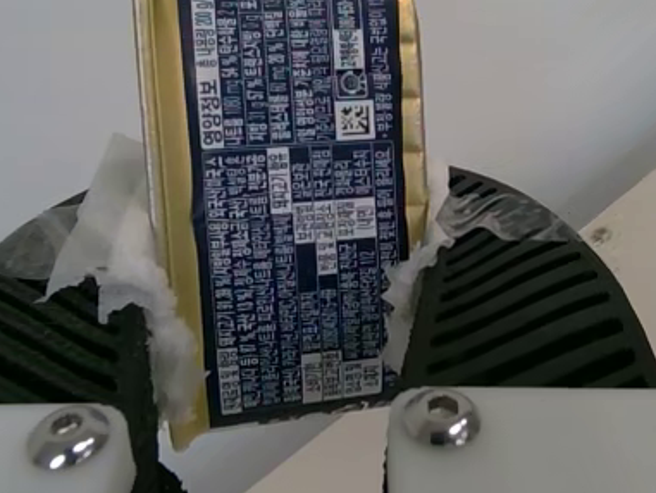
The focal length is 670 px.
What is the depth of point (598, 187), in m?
0.61
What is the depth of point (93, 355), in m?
0.09
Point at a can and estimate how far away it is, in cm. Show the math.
Position in the image: (298, 118)
Edge pixels: (151, 189), (430, 161)
Apparent span = √((430 − 151)² + (189 − 161)²) = 280 px
Physical span ≈ 4.4 cm
Depth = focal length × physical span ÷ apparent span = 670 × 4.4 ÷ 280 = 10.5 cm
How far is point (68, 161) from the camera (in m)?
0.38
